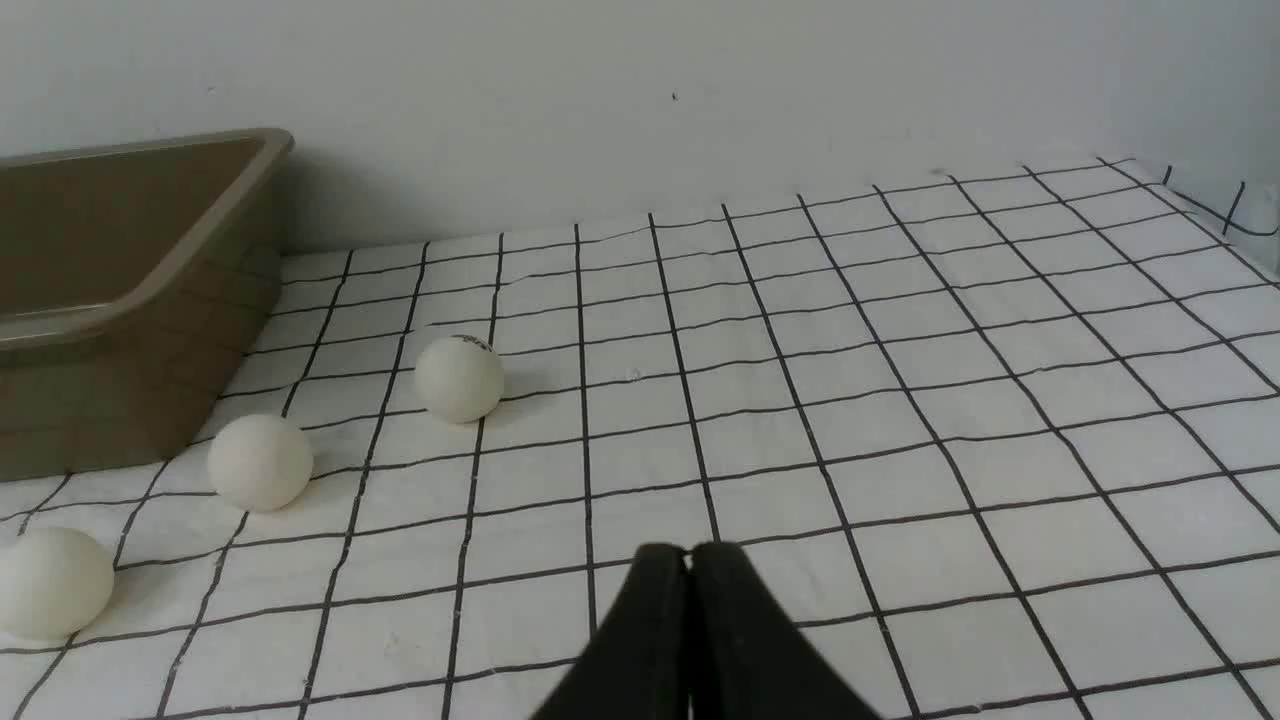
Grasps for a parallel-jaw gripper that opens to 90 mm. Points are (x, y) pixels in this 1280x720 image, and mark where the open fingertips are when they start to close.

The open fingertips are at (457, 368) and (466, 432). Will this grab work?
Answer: Yes

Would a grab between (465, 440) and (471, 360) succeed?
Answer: Yes

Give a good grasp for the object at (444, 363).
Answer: [[407, 414], [522, 381]]

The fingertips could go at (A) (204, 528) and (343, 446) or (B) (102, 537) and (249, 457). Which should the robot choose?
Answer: A

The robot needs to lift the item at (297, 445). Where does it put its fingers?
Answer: [[227, 523], [316, 442]]

